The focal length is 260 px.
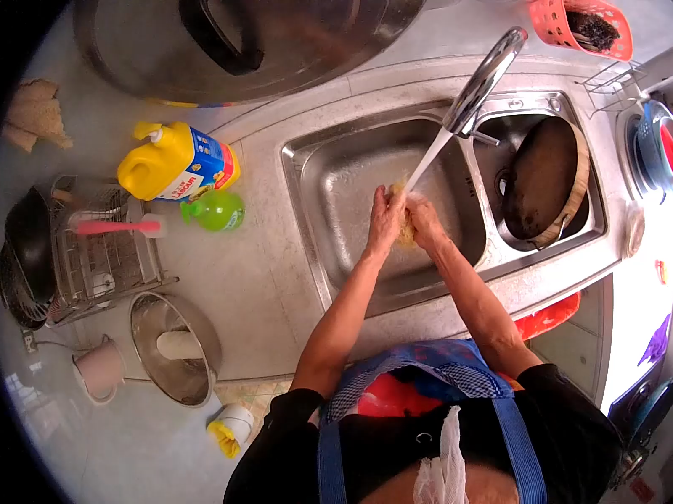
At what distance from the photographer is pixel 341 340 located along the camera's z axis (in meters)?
0.37

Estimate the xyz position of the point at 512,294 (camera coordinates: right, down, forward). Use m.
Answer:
(0.366, 0.093, 0.447)

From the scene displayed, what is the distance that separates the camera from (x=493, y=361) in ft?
1.00

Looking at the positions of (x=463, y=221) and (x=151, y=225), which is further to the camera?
(x=463, y=221)

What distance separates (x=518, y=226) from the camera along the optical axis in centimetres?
50.2

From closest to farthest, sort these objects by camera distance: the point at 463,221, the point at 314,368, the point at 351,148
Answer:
the point at 314,368 → the point at 463,221 → the point at 351,148

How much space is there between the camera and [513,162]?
22.68 inches

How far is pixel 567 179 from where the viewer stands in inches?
12.72

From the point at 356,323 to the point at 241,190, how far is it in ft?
1.22

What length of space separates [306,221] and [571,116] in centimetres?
74.1

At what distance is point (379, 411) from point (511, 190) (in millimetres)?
656

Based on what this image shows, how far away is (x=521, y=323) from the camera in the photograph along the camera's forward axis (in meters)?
0.60

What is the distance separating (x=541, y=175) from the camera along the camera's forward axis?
0.42 m

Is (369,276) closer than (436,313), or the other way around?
(369,276)

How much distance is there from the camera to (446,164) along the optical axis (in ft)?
1.87

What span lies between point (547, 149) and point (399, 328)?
1.757ft

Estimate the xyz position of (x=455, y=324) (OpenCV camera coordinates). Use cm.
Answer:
(23.9, 15.1, 47.2)

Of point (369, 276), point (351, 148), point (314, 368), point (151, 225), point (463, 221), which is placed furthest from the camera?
point (351, 148)

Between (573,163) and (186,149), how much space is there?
0.67 meters

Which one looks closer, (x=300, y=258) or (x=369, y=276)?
(x=369, y=276)

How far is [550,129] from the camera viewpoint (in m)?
0.40

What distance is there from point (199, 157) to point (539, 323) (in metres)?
0.92

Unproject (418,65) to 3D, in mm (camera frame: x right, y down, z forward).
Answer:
(143, -365, 389)
